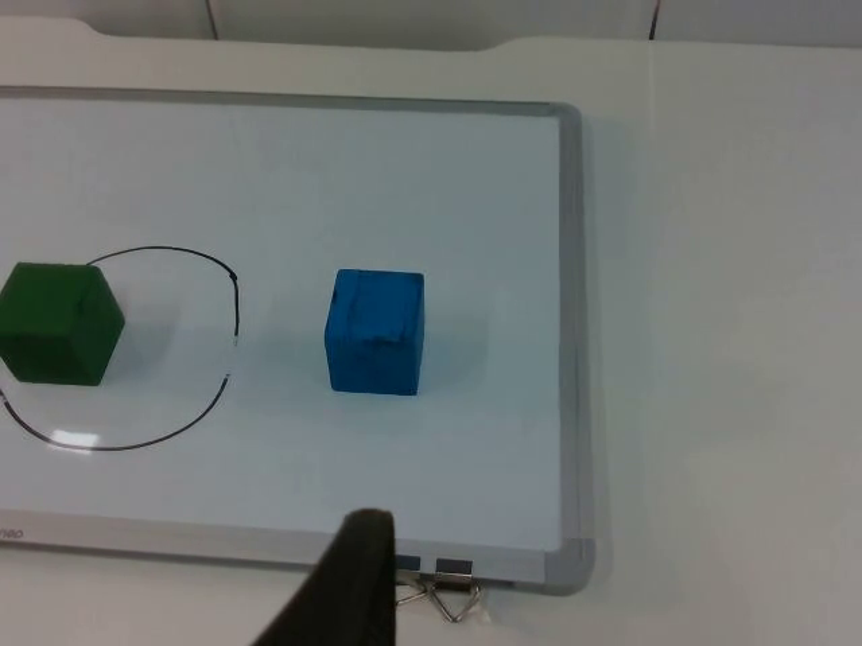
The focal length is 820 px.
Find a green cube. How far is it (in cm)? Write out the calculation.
Location: (58, 325)
Endpoints: (60, 383), (64, 263)
Apparent span = sqrt((64 - 60)**2 + (383 - 263)**2) = 120 px
Real span ~ 6.7 cm
Depth = focal length * real span / apparent span = 820 * 6.7 / 120 = 45.8 cm
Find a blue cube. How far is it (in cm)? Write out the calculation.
Location: (379, 333)
Endpoints: (371, 393), (377, 271)
Apparent span = sqrt((377 - 371)**2 + (393 - 271)**2) = 122 px
Real span ~ 6.8 cm
Depth = focal length * real span / apparent span = 820 * 6.8 / 122 = 45.7 cm
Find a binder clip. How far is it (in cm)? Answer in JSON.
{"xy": [451, 595], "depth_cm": 38.8}
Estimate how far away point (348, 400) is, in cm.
45.5
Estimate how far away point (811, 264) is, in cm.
51.4
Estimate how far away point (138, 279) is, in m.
0.522
